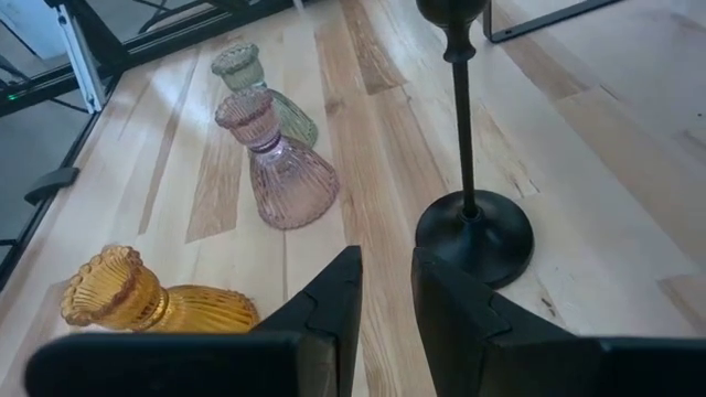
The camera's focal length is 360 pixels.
Q1. what depth is the surface at (x=215, y=183) at
Report lengths in mm. A rough figure will do.
A1. Approximately 332 mm.

Q2. farther from camera: the surface at (x=74, y=96) or the surface at (x=140, y=268)?
A2. The surface at (x=74, y=96).

Q3. Is the camera more than 300 mm away from the surface at (x=269, y=29)?
A3. yes

Q4. How much distance separates the camera from the surface at (x=461, y=328), in mm? A rough figure will do.
A4. It's about 69 mm away.

Q5. So how far away from us is the surface at (x=575, y=34) in this picture, in mm? A rough figure will do.
A5. Close to 319 mm.

